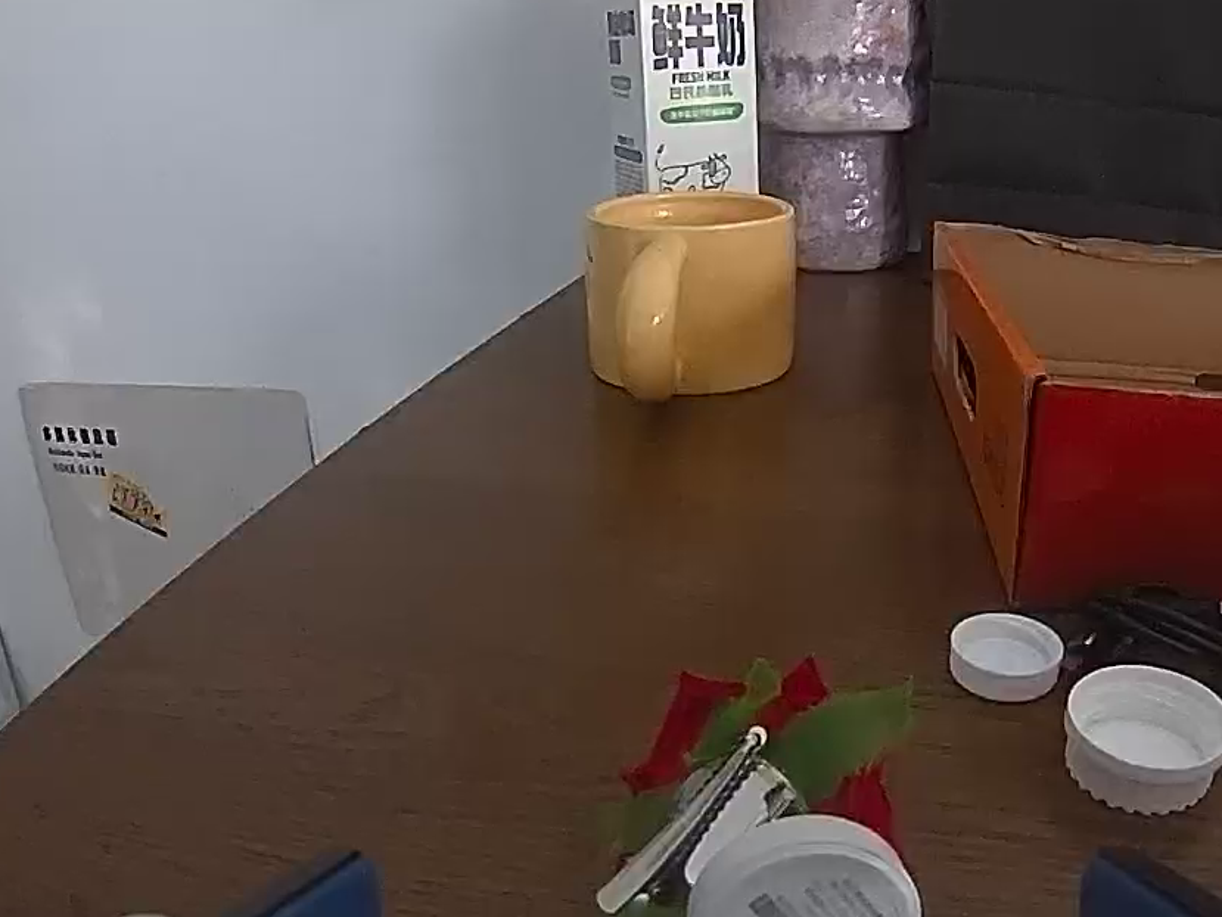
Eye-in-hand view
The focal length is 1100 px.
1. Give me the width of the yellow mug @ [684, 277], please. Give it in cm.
Roughly 9 centimeters.
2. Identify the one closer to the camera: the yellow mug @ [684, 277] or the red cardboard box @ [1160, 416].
The red cardboard box is nearer.
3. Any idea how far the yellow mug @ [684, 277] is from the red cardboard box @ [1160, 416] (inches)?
~9 inches
